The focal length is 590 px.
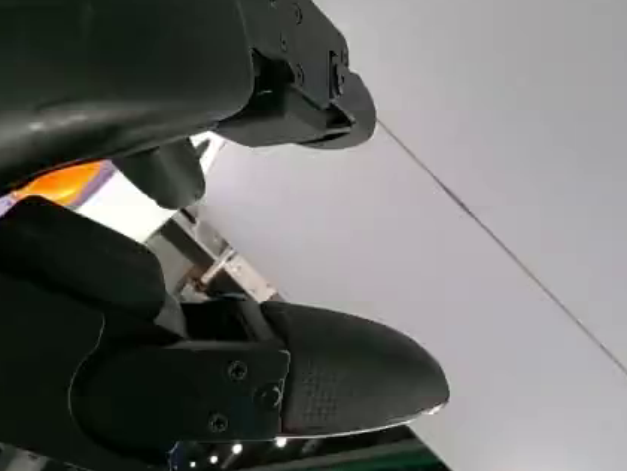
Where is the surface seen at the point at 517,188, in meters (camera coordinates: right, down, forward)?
(0.182, -0.042, 0.547)

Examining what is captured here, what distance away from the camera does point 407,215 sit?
0.63m

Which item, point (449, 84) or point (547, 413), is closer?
point (449, 84)

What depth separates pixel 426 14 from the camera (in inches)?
19.47

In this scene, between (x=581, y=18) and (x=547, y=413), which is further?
(x=547, y=413)

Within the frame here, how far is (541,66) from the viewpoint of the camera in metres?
0.47

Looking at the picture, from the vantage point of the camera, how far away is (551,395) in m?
0.67

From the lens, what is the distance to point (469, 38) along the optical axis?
0.49m

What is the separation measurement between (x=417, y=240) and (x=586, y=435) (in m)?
0.30

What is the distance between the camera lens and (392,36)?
52.3cm

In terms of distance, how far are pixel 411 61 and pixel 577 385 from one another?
0.39 meters

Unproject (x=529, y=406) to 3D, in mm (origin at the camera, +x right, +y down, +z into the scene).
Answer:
(252, 201, 702)

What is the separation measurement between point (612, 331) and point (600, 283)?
0.06 meters

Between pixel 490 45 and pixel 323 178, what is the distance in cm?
24.1

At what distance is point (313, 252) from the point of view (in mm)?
754

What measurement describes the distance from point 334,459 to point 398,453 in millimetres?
360

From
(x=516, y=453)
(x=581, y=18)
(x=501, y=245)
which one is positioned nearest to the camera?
(x=581, y=18)

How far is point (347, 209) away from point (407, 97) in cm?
16.4

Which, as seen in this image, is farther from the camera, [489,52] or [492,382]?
[492,382]

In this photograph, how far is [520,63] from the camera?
1.574 feet

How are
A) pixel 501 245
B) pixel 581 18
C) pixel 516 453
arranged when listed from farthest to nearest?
pixel 516 453 > pixel 501 245 > pixel 581 18

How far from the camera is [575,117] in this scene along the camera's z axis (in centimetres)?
48.3

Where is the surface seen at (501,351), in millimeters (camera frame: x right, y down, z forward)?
(210, 131, 676)
